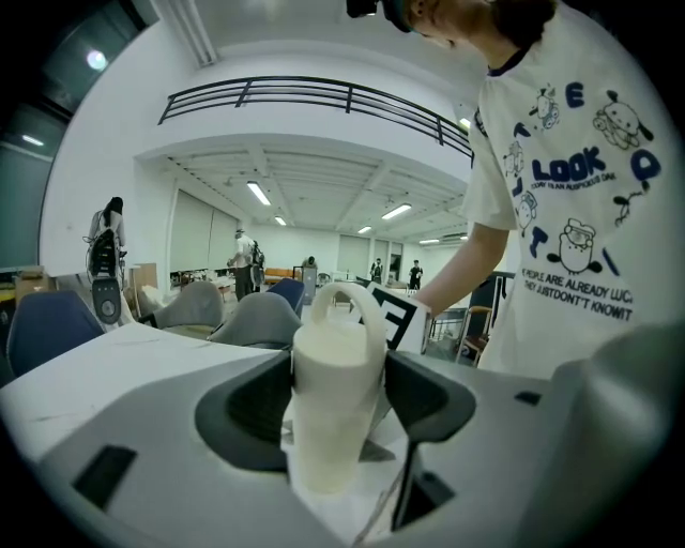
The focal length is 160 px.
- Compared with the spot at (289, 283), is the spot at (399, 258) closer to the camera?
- no
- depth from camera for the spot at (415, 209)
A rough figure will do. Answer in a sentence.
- The spot at (415, 209) is at a depth of 4.0 meters.
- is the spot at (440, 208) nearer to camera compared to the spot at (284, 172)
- no
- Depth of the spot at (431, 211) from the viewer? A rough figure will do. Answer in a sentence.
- Measured from the camera, the spot at (431, 211) is 3.7 meters away.
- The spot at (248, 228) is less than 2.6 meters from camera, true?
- no
